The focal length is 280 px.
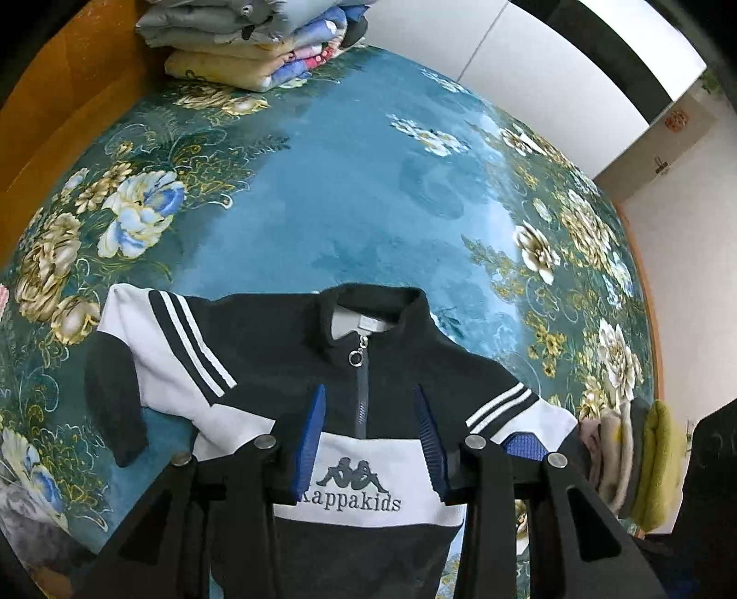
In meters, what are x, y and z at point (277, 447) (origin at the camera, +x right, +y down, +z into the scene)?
(-0.028, 0.041, 0.078)

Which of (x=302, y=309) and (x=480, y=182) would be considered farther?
(x=480, y=182)

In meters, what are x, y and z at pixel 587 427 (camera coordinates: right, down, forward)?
(0.442, 0.227, 0.404)

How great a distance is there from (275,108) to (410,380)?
2.136 ft

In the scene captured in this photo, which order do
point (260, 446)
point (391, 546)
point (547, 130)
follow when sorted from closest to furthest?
point (260, 446) < point (391, 546) < point (547, 130)

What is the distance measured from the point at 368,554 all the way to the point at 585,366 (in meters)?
0.593

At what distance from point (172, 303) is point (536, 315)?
0.625m

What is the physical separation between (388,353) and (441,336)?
0.275ft

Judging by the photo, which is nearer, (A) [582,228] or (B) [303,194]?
(B) [303,194]

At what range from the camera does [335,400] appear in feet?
1.074

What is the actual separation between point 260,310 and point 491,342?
370mm

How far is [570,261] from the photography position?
0.618 metres

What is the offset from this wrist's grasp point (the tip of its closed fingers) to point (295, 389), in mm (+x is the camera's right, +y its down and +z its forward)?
(-83, 53, 184)

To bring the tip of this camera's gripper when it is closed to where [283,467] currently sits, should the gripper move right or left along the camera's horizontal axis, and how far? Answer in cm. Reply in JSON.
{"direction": "left", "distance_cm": 2.4}

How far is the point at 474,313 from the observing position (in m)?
0.460

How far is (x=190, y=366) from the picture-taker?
274 mm

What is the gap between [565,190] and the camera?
2.548ft

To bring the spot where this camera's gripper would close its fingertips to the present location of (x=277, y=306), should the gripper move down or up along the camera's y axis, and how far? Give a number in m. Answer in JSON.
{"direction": "up", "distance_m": 0.045}

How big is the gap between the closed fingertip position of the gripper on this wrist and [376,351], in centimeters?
23.0

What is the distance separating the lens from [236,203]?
399 mm

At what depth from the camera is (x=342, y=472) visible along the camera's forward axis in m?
0.299

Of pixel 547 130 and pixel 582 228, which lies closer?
pixel 582 228

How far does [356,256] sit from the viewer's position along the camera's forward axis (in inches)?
16.85

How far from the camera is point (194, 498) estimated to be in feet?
0.178

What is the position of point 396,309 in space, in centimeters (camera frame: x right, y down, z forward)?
(4.0, -0.6, 38.0)

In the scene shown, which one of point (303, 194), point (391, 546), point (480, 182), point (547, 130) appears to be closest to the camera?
point (391, 546)

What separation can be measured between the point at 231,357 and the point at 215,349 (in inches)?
0.85
